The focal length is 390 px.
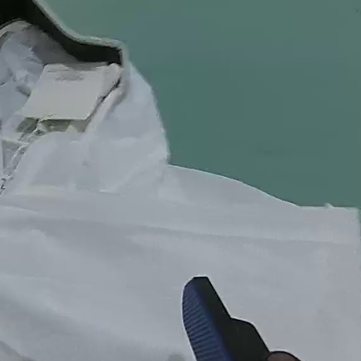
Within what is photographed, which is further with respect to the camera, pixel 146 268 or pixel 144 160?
pixel 144 160

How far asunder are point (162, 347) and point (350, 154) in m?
0.232

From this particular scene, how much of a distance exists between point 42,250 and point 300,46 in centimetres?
38.5

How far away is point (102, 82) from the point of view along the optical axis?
332mm

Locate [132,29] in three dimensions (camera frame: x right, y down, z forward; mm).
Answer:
(-53, -186, 452)

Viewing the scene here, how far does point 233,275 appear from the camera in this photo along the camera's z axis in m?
0.226

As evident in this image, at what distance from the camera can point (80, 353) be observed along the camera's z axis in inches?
7.40

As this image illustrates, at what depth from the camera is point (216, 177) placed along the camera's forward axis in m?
0.278

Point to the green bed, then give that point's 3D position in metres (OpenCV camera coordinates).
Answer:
[280,71], at (0.113, -0.115, 0.403)

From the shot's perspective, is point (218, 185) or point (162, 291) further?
point (218, 185)

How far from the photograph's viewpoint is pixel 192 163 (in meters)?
0.303

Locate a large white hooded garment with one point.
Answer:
[91, 247]

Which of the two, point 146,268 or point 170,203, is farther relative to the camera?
point 170,203

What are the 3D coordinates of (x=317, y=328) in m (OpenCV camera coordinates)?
(0.085, 0.084, 0.208)

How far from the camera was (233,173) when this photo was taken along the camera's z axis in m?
0.297

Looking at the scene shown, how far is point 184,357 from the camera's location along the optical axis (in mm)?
192

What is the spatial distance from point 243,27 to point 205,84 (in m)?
0.150

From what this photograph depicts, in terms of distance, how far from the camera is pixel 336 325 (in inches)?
8.29

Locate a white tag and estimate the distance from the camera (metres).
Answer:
(65, 90), 0.326 metres

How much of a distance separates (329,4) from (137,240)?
0.540m
